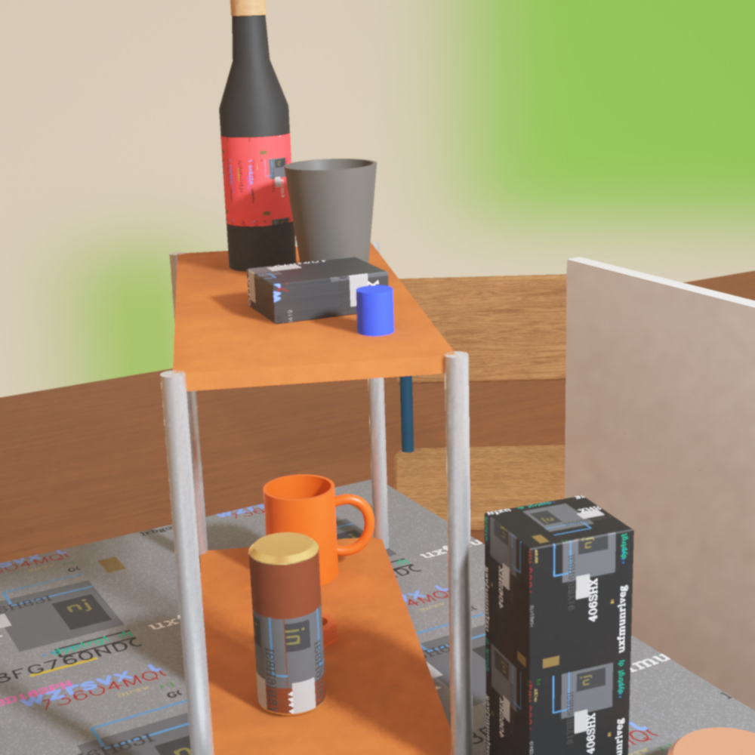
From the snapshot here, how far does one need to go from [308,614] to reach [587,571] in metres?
0.24

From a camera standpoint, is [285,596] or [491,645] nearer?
[491,645]

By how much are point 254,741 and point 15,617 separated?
34.3 centimetres

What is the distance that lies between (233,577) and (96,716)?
0.24 metres

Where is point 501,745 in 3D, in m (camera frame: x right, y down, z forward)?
(0.086, 0.255, 0.905)

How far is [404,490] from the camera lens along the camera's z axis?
8.828 feet

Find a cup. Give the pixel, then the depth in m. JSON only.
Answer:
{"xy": [331, 207], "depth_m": 1.023}

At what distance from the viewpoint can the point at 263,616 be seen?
3.222ft

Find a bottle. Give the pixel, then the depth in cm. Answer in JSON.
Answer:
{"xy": [255, 148], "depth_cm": 110.1}

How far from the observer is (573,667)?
0.86 m

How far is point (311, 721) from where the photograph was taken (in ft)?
3.27

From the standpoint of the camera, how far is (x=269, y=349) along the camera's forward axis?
2.885 feet

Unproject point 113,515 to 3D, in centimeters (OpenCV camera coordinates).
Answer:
(-77.5, 40.4, 383.2)

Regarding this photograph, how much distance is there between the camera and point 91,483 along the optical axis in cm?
409.1

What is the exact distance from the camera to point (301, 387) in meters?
5.02

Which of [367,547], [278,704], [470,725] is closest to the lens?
[470,725]

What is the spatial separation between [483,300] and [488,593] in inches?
77.23

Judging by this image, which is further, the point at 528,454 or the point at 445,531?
the point at 528,454

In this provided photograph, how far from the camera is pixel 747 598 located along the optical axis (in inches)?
55.80
